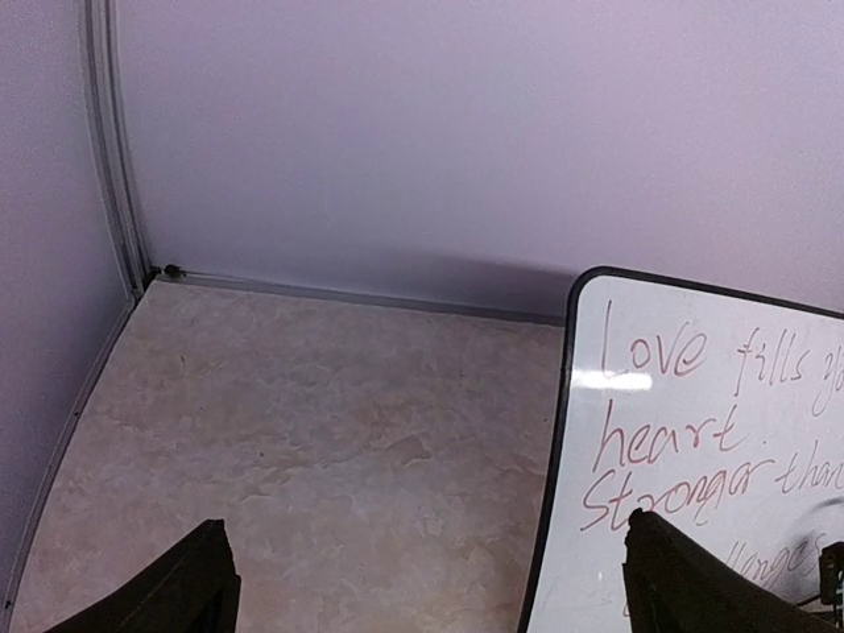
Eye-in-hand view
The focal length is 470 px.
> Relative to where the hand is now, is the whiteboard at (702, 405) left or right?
right
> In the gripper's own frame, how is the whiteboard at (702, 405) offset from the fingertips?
right by 19.7 centimetres, down by 9.4 centimetres, forward by 16.6 centimetres
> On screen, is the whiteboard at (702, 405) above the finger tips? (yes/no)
yes
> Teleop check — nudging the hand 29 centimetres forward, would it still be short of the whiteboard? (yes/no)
no
